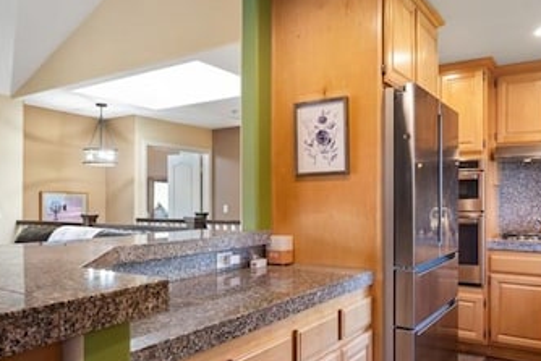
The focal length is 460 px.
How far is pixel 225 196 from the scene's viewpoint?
8.49 metres

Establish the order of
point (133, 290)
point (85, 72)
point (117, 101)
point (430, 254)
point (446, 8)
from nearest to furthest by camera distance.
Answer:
point (133, 290) < point (430, 254) < point (446, 8) < point (85, 72) < point (117, 101)

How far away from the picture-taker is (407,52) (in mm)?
2444

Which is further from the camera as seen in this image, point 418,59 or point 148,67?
point 148,67

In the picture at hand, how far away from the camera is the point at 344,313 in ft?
6.27

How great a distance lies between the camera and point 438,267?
238cm

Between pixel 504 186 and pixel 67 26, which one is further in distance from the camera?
pixel 67 26

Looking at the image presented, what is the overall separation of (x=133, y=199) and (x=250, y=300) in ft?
19.3

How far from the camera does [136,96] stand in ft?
20.3

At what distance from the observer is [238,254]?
2.23 metres

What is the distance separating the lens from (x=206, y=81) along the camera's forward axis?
5.50 m

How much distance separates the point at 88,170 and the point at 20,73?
2.19 metres

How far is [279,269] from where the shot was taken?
2197 millimetres

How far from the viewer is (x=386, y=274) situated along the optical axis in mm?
2140

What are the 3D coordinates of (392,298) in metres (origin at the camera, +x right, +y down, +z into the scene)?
(0.57, 0.55, 2.12)

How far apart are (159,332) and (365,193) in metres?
1.33

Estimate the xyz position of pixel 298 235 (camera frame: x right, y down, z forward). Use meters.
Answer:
(0.15, 0.29, 2.40)

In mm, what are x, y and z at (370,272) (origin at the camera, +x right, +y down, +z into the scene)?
(463, 430, 2129)

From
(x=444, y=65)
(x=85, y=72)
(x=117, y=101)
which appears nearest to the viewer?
(x=444, y=65)

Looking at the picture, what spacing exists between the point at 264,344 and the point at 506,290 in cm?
275

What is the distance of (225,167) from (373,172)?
6347 millimetres

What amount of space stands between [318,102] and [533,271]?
2265 mm
